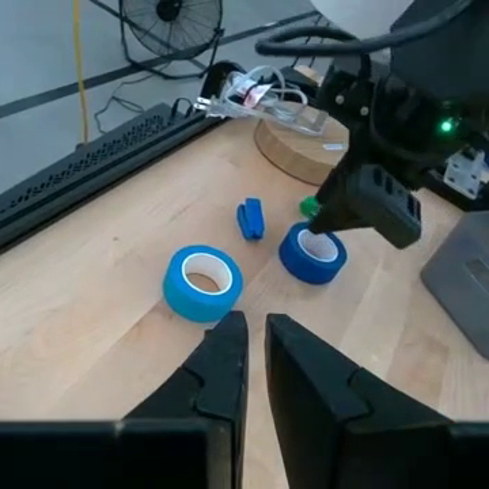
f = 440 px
The straight-line distance between the gripper tips and the blue tape roll @ (x=201, y=306) is 23 centimetres.
